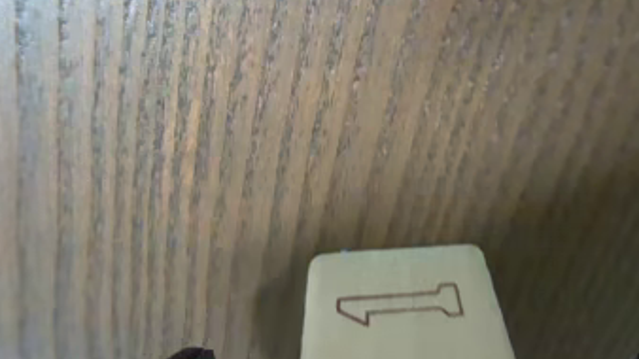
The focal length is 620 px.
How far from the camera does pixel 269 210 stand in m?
0.10

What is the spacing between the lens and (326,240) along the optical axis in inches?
4.10

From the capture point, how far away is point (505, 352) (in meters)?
0.08

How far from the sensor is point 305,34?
3.43 inches

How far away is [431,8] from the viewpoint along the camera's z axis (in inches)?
3.29

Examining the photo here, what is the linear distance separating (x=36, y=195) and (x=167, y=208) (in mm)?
19

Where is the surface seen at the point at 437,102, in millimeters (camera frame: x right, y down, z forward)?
(18, -12, 91)

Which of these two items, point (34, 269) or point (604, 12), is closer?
point (604, 12)

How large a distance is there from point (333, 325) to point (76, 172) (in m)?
0.04

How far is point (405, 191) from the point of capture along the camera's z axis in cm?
9.9

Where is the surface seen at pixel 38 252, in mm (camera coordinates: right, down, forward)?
(-45, 12, 107)

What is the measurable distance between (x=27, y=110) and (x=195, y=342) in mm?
50

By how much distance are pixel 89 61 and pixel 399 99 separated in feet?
0.14

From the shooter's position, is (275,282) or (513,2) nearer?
(513,2)

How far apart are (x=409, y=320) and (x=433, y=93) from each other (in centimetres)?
3.4

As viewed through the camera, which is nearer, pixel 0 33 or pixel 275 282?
pixel 0 33

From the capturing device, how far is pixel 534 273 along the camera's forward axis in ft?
0.35

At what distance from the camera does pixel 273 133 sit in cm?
9.4

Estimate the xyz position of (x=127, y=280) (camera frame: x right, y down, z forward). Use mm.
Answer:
(-32, 17, 110)

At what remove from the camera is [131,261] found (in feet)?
0.35
